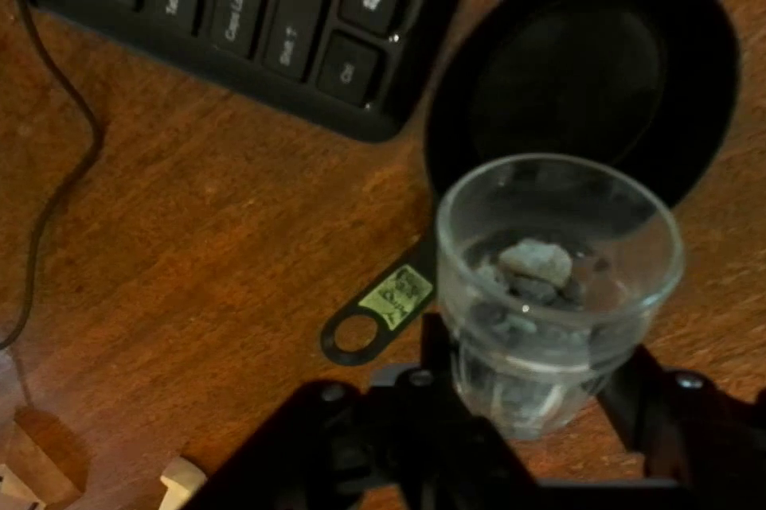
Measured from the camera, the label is 21.1cm away.
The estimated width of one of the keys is 1.9cm.
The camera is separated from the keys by 19.2cm.
